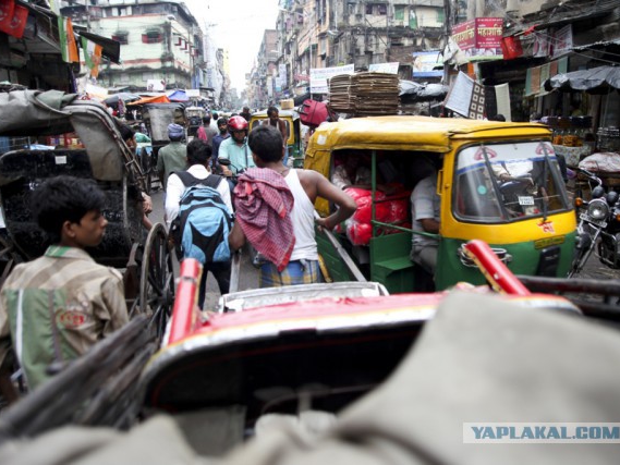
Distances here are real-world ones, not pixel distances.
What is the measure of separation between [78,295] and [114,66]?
59.1 metres

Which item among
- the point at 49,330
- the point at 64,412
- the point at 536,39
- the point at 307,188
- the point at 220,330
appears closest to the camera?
the point at 64,412

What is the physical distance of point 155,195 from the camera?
41.6ft

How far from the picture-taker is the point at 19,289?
203 centimetres

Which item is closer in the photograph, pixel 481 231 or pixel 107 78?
pixel 481 231

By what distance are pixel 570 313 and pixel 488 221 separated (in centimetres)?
228

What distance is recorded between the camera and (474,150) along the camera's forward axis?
12.5ft

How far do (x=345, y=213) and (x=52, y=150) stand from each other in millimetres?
2765

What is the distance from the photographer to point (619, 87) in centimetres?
794

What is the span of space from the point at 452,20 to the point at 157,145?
1420 cm

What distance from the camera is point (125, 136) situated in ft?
14.2

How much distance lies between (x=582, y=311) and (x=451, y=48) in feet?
48.8

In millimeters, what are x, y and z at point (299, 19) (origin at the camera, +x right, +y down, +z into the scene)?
(-1405, -27233, 60420)

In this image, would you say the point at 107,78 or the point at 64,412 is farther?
the point at 107,78

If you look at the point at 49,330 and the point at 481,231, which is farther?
the point at 481,231

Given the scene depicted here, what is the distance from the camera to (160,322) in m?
4.22

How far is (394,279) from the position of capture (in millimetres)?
4590

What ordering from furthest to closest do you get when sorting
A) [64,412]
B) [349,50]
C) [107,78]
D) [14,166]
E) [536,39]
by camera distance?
[107,78], [349,50], [536,39], [14,166], [64,412]

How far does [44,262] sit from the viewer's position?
209 centimetres

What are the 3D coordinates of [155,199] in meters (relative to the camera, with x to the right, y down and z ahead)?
(-3.94, -0.83, 11.97)

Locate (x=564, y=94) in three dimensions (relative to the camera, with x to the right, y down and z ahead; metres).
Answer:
(7.22, -3.92, 13.59)

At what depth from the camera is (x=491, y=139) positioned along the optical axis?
12.7 ft

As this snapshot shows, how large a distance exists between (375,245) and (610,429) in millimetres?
3743
